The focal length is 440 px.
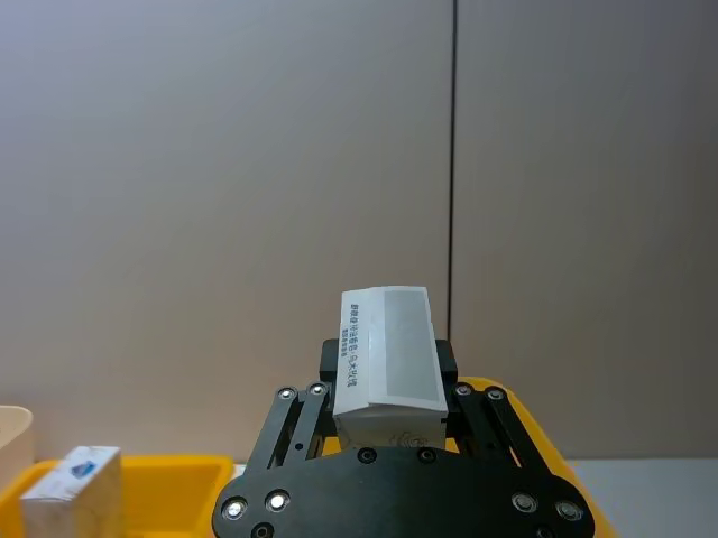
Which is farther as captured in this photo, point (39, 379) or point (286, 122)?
point (39, 379)

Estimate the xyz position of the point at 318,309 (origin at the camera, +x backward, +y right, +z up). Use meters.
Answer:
(-0.457, -0.044, -0.043)

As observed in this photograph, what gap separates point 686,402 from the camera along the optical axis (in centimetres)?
47.3

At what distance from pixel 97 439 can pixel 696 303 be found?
664mm

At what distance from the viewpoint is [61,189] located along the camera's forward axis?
1.417ft

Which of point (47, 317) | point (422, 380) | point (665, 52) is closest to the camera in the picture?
point (422, 380)

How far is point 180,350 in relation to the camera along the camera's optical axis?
46.8 centimetres

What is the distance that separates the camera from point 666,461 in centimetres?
48.5

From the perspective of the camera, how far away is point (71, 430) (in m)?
0.491

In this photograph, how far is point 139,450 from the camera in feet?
1.628

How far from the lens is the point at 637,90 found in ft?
1.335

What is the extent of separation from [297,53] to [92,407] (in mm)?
434

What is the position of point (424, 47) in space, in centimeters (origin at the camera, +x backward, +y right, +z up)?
(-40.4, 5.9, 20.4)

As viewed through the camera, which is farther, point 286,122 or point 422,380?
point 286,122

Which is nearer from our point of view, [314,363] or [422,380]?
[422,380]

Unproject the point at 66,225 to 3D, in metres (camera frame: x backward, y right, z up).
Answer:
(-0.439, -0.296, 0.043)

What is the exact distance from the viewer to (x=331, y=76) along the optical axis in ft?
1.345

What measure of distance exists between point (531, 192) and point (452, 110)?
0.110m

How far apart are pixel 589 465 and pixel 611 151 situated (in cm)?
33.6

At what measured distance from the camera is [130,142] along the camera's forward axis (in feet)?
1.387

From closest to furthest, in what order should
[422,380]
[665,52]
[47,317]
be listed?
1. [422,380]
2. [665,52]
3. [47,317]

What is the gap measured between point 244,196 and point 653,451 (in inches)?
20.58
